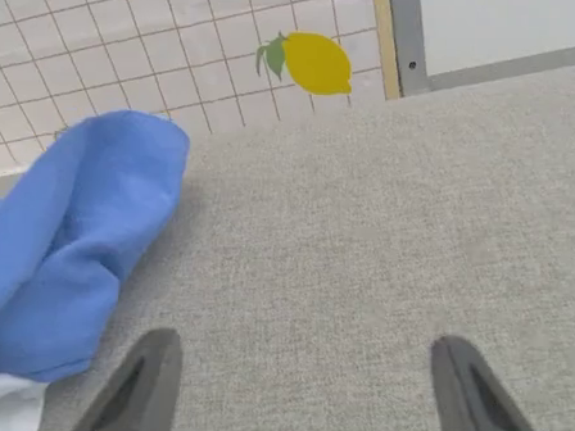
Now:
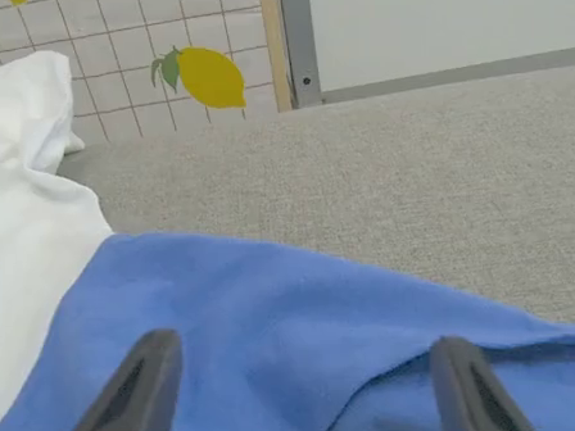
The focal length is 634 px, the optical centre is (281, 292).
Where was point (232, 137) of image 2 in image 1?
[377, 121]
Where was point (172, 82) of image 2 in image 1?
[277, 70]
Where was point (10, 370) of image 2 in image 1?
hidden
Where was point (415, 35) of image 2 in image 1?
[530, 13]
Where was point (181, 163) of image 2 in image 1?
[326, 149]
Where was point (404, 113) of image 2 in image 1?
[573, 91]
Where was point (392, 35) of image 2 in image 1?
[505, 14]
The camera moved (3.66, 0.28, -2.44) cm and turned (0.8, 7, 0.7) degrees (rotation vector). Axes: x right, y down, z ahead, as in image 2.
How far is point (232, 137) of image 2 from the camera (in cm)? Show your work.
Same point in image 1: (377, 121)
Lens distortion: small
Without the rotation = (377, 121) rotated by (-0.8, -7, -0.7) degrees = (297, 132)
Shift in x = 297 − 232 = 65 px
Pixels from centre = 297 − 281 = 16 px
Depth = (focal length × move right − pixels from centre × move ahead) ÷ shift = (634 × 3.66 − 16 × (-2.44)) ÷ 65 = (2320.44 − (-39.04)) ÷ 65 = 2359.48 ÷ 65 = 36.3 cm
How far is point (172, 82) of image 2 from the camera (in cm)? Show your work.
Same point in image 1: (277, 70)
Lens distortion: small
Without the rotation = (277, 70) rotated by (-0.8, -7, -0.7) degrees = (197, 79)
Shift in x = 197 − 172 = 25 px
Pixels from centre = 197 − 281 = -84 px
Depth = (focal length × move right − pixels from centre × move ahead) ÷ shift = (634 × 3.66 − (-84) × (-2.44)) ÷ 25 = (2320.44 − 204.96) ÷ 25 = 2115.48 ÷ 25 = 84.6 cm
